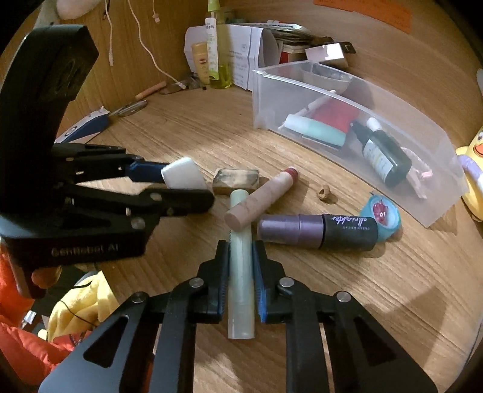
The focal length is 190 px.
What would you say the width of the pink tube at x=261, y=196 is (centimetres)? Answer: 1.5 cm
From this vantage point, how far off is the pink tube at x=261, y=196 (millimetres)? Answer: 131 mm
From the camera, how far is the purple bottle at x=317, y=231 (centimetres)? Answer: 11.1 cm
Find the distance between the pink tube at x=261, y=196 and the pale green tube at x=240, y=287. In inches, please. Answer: 2.5 in
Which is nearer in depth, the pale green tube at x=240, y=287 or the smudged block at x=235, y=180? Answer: the pale green tube
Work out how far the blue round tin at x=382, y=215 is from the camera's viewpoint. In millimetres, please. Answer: 121 mm
